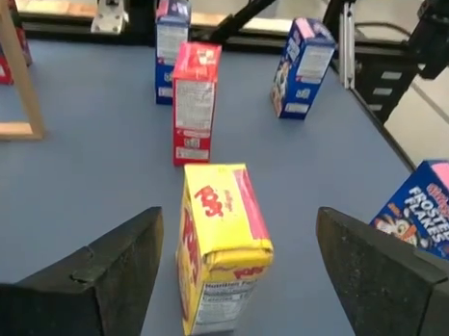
longest dimension the blue cereal box at 309,48
(in inches) No need to be exact.
Answer:
Approximately 5 inches
depth of the red box at 196,67
(in inches) No need to be exact.
Answer:
Approximately 11 inches
Can you tell how far the yellow cereal box at 224,253 is from the camera (inches)? No need to be exact.
Answer:
Approximately 6 inches
So how far away from us is the blue cereal box at 309,48 in this picture (inches)? No need to be exact.
Answer:
Approximately 15 inches
